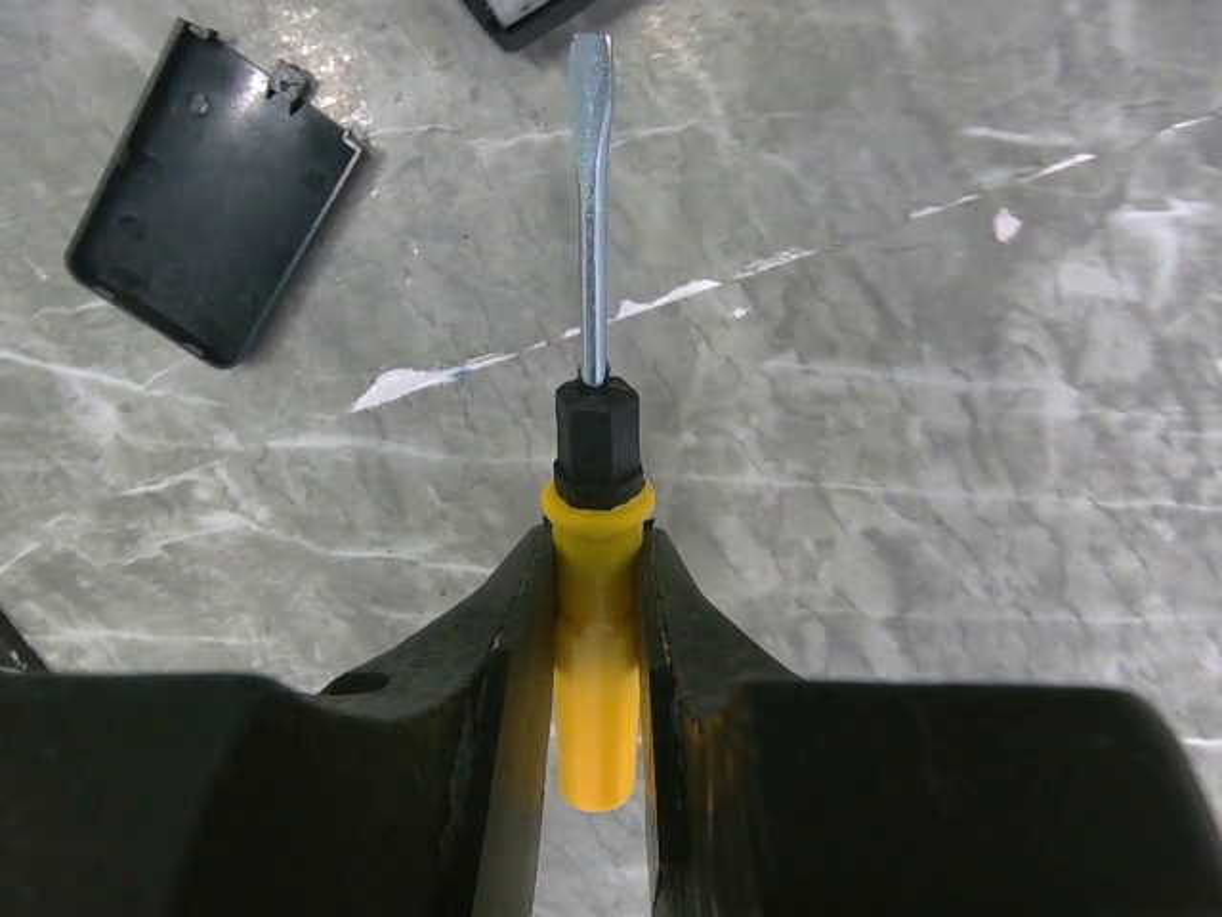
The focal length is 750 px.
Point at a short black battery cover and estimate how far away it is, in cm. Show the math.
Pixel: (212, 191)
Endpoints: (151, 326), (283, 61)
Size in pixels = √((283 − 151)² + (326 − 61)²) = 296 px
Physical size ≈ 6.1 cm
Distance from the camera = focal length × physical size ÷ size in pixels = 750 × 6.1 ÷ 296 = 15.5 cm
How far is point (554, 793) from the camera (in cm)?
8.1
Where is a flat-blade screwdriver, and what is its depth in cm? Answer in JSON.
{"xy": [598, 440], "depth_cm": 11.6}
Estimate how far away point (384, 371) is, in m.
0.168
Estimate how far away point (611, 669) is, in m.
0.080
